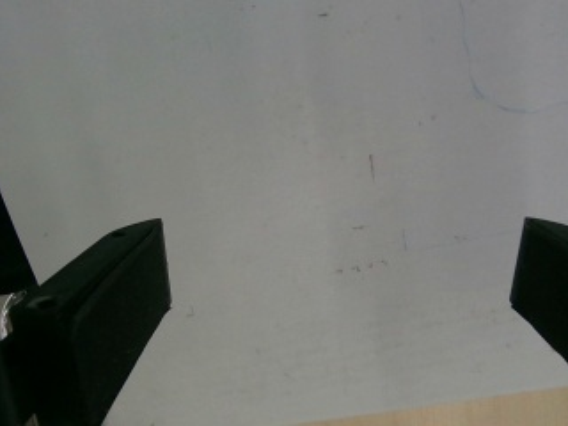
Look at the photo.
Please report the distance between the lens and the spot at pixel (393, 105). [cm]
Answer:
22.3
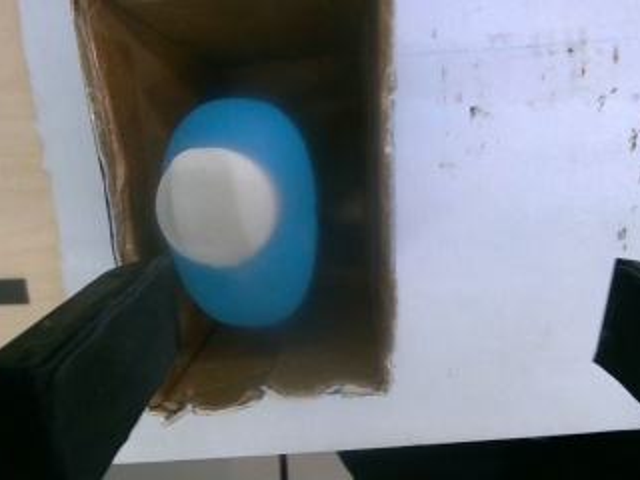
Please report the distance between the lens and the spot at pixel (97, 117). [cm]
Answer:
14.6
